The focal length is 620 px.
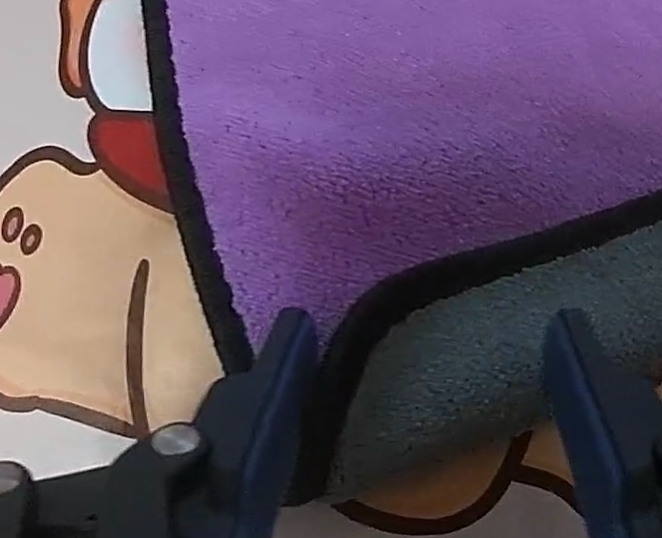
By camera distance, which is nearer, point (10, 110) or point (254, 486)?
point (254, 486)

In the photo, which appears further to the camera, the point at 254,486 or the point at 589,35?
the point at 589,35

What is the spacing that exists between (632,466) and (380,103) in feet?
0.356

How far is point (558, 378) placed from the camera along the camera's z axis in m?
0.105

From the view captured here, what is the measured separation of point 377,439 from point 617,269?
0.217 feet

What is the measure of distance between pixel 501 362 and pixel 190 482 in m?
0.072

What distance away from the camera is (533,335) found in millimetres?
126

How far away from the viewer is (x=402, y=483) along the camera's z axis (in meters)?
0.134

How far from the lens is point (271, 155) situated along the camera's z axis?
0.148m

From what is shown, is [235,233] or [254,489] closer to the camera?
[254,489]

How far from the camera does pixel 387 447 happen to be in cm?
12.4

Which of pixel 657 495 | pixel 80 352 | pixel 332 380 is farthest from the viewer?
pixel 80 352

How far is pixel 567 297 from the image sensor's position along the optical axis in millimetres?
128

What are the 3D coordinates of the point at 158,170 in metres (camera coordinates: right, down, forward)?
(-0.045, -0.024, 0.153)

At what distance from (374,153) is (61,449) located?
0.352 ft

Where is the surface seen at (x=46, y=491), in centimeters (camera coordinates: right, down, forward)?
(-4.2, 3.4, 7.9)

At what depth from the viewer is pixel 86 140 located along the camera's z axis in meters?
0.155

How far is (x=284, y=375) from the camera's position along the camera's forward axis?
0.333 feet

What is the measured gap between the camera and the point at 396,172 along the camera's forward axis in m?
0.146

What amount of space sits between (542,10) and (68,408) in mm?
168

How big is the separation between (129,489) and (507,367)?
0.082 meters

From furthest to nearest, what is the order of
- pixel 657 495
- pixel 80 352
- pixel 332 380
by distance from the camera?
1. pixel 80 352
2. pixel 332 380
3. pixel 657 495

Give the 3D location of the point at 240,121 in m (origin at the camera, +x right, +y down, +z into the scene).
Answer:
(-0.023, -0.036, 0.150)
